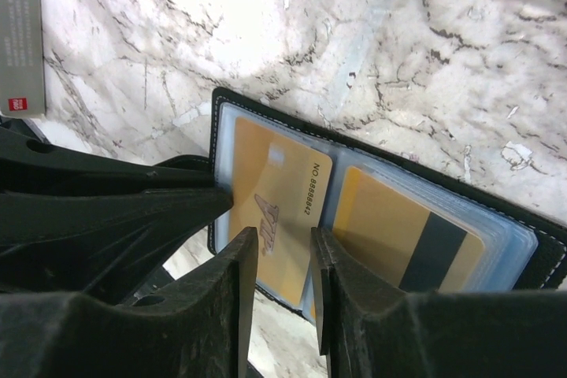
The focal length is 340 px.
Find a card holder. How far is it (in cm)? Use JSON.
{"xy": [524, 250], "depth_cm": 10.5}
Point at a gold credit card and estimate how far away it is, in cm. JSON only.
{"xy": [280, 173], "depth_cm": 15.3}
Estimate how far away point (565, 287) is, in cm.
10.7
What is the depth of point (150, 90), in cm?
20.5
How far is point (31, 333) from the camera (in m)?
0.031
